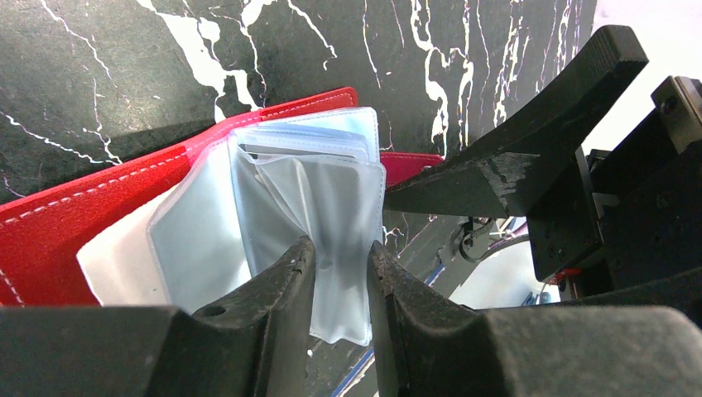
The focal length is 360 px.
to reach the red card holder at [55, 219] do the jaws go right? no
